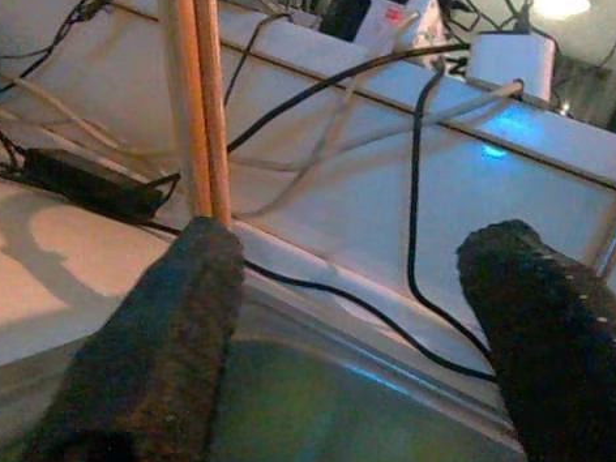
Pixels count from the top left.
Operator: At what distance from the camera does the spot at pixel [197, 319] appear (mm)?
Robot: 73 millimetres
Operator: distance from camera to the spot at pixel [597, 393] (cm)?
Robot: 6.5 centimetres
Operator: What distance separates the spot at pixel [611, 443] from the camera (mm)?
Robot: 62 millimetres
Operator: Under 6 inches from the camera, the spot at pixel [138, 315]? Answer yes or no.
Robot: yes
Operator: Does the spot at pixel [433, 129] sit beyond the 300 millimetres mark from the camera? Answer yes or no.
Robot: yes
